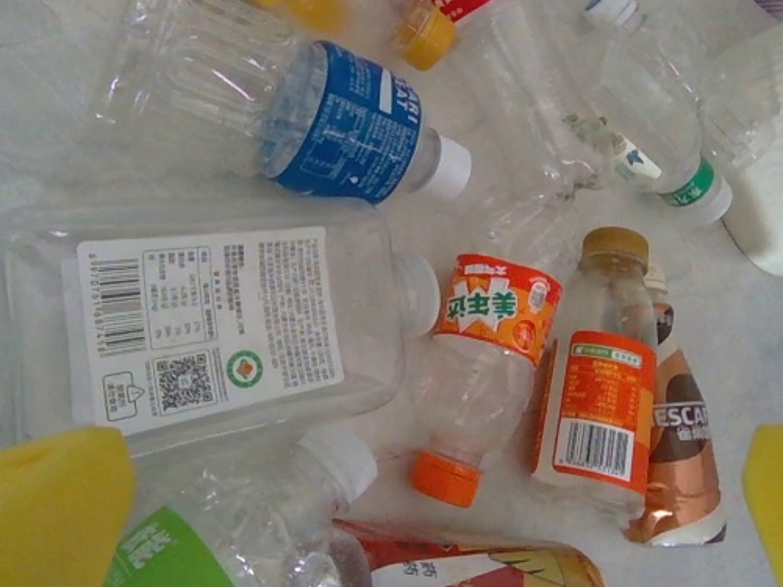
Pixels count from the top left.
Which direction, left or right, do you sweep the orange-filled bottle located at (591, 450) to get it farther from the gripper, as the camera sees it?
right
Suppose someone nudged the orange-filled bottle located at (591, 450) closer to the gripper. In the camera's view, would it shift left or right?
left
